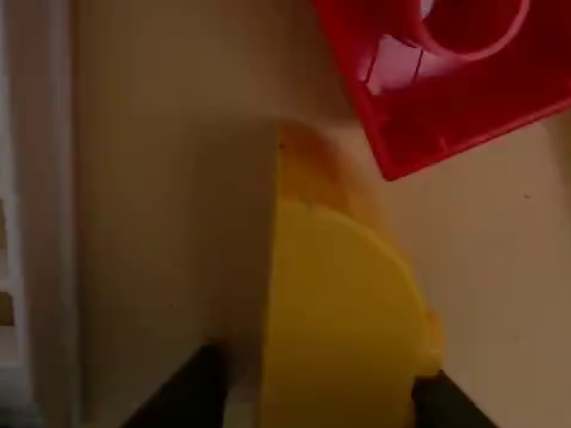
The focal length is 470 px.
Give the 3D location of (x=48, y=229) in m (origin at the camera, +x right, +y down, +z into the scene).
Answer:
(-0.038, 0.002, 0.076)

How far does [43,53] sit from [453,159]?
0.216 feet

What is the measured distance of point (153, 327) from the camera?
94 mm

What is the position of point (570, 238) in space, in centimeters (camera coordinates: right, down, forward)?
(5.4, 0.5, 8.6)

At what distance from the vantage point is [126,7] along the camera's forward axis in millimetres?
68

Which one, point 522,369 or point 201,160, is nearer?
point 201,160

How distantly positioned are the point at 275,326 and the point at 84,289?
0.05m

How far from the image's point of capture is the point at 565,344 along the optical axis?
0.10 m

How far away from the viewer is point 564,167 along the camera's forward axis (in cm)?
8.0

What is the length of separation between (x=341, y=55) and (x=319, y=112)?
2.3cm

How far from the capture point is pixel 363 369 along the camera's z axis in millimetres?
64

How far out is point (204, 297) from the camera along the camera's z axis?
0.09 m

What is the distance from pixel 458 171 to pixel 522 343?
44 mm

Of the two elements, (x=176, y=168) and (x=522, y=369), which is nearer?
(x=176, y=168)

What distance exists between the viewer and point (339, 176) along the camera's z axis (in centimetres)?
6.6

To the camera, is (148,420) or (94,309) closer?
(148,420)

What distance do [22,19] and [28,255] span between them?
1.32 inches

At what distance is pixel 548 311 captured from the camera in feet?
0.31

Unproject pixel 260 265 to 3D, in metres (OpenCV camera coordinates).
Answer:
(-0.005, 0.009, 0.087)

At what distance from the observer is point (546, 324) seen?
9.5cm
